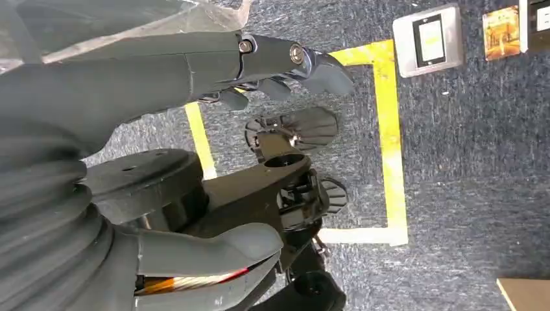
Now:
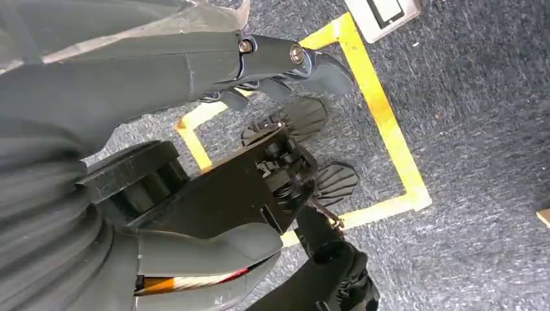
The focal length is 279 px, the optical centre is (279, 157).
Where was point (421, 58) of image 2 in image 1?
[445, 108]
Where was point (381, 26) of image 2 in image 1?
[419, 65]
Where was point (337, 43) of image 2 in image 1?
[371, 66]
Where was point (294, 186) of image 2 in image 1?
[303, 223]
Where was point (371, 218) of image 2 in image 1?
[347, 239]
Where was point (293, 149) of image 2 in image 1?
[313, 187]
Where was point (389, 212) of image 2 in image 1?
[365, 239]
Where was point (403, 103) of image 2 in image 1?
[414, 145]
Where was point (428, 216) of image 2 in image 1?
[400, 253]
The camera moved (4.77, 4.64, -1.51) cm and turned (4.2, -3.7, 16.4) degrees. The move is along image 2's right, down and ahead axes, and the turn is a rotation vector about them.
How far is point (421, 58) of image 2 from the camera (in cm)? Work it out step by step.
Match in image 1: (445, 108)
Lens distortion: small
Without the rotation = (445, 108) rotated by (-4.2, 3.7, -16.4) degrees = (449, 79)
Disparity in x = 449 − 421 = 28 px
Pixels from centre = 449 − 279 = 170 px
Depth = (focal length × move right − pixels from centre × move ahead) / disparity = (279 × 4.77 − 170 × (-1.51)) / 28 = (1330.83 − (-256.7)) / 28 = 1587.53 / 28 = 56.7 cm
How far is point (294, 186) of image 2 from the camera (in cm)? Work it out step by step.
Match in image 1: (303, 223)
Lens distortion: small
Without the rotation = (303, 223) rotated by (-4.2, 3.7, -16.4) degrees = (343, 233)
Disparity in x = 343 − 294 = 49 px
Pixels from centre = 343 − 279 = 64 px
Depth = (focal length × move right − pixels from centre × move ahead) / disparity = (279 × 4.77 − 64 × (-1.51)) / 49 = (1330.83 − (-96.64)) / 49 = 1427.47 / 49 = 29.1 cm
